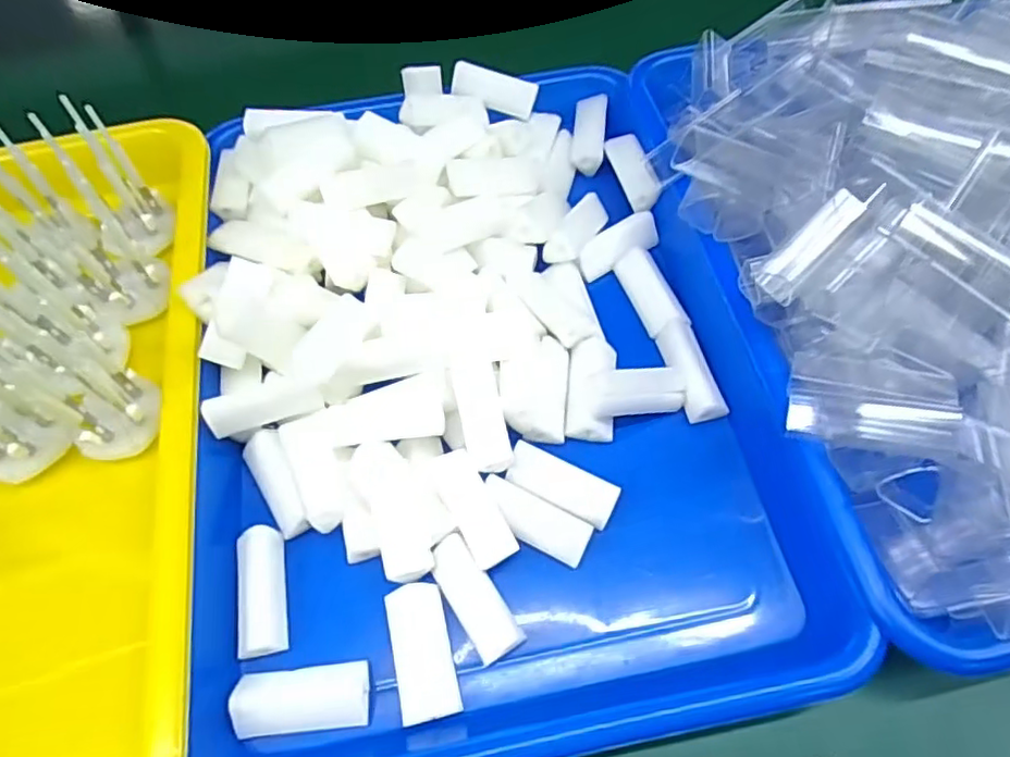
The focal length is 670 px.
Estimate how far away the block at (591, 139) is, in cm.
36.8
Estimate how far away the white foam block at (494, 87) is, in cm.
36.4
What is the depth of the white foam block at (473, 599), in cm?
25.0
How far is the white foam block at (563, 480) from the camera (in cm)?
27.1
